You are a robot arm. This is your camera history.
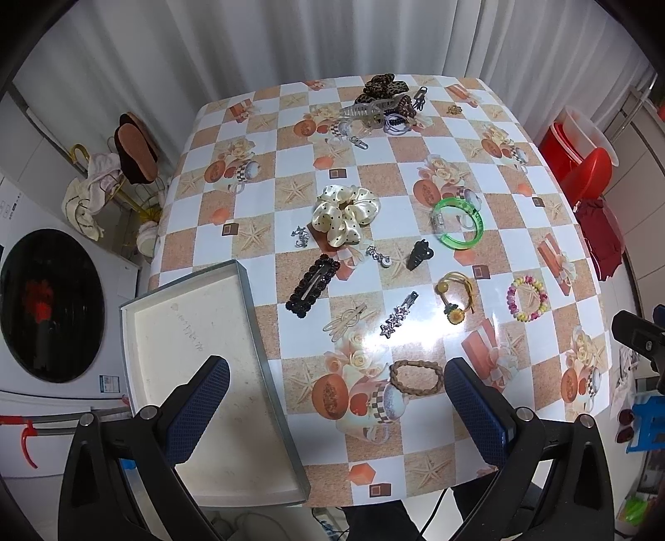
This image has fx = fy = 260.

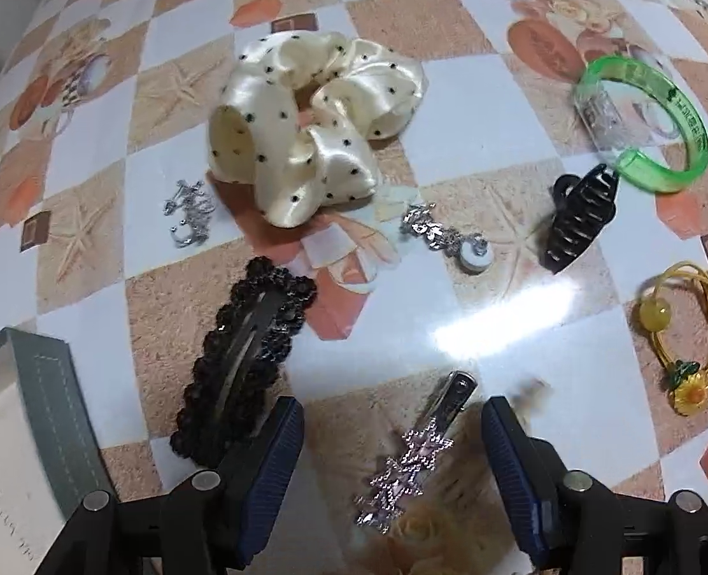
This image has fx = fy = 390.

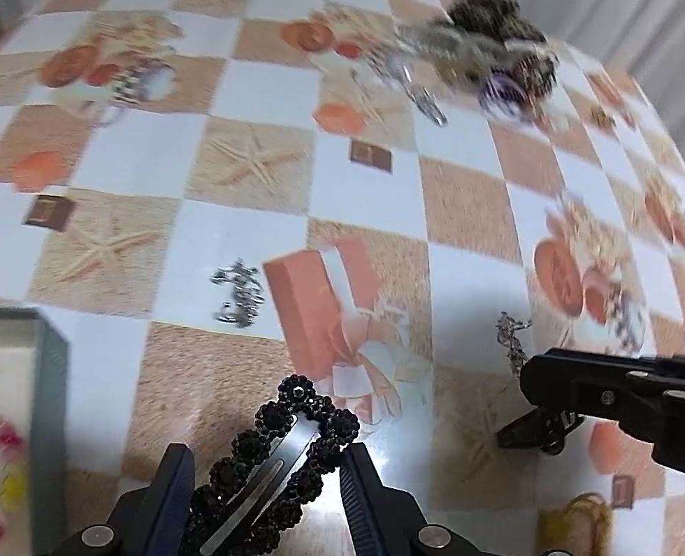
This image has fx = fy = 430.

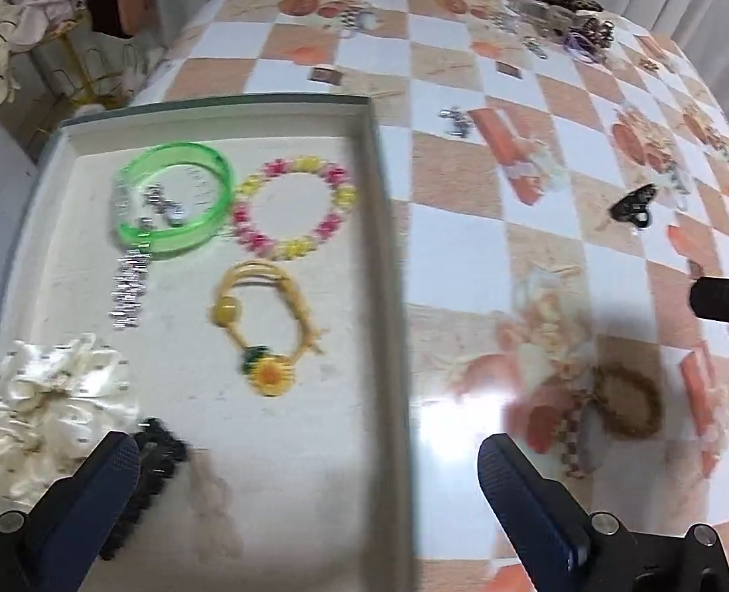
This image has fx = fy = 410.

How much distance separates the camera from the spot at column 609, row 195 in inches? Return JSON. {"value_in": 11.2}
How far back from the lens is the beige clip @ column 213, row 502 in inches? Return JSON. {"value_in": 6.5}
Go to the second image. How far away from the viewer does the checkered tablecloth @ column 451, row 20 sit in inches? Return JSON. {"value_in": 6.8}
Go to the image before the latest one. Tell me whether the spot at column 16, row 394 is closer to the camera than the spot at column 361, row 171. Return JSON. {"value": true}
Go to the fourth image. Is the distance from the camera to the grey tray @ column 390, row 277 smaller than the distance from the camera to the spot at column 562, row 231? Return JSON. {"value": true}
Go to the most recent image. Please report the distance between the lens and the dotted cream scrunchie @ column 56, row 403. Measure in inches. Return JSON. {"value_in": 5.9}
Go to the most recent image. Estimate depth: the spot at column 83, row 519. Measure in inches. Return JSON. {"value_in": 2.5}
